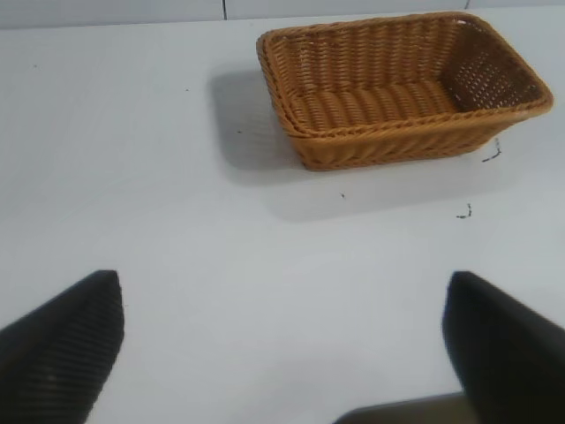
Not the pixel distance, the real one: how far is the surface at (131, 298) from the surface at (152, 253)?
0.042 meters.

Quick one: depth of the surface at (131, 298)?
0.369 meters.

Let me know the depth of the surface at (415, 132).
0.397 meters.

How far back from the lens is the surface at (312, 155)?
0.422 meters.

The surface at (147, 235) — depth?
0.406 meters.

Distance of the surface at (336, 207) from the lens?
0.435 meters.

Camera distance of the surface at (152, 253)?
0.395 meters.

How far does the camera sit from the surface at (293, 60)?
0.495 meters.

